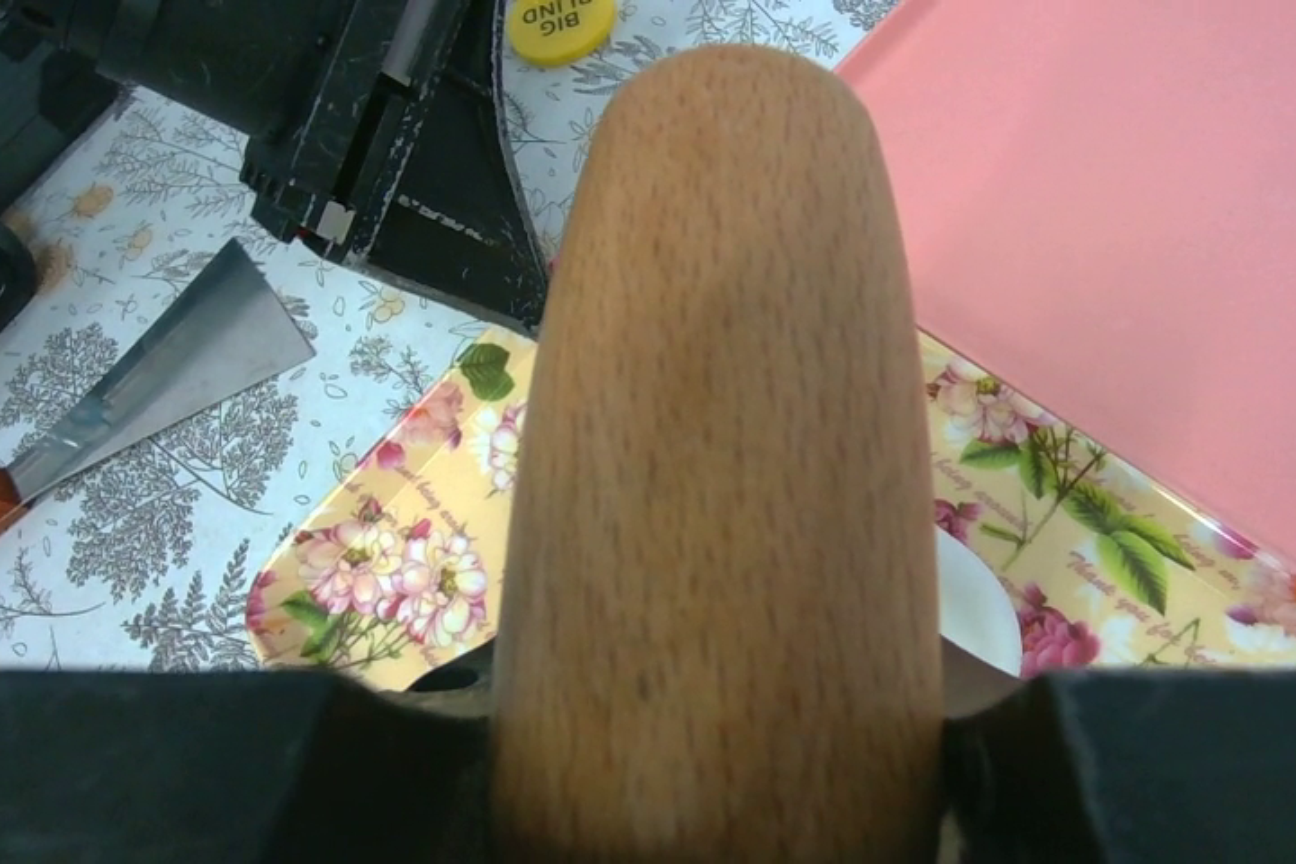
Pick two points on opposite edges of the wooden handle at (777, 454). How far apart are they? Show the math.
Physical size ≈ 3.3 cm
Edge pixels: (522, 454), (927, 454)
Size in pixels = 927 - 522 = 405 px
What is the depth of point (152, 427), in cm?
31.0
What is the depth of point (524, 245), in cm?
25.7
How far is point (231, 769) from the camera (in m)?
0.030
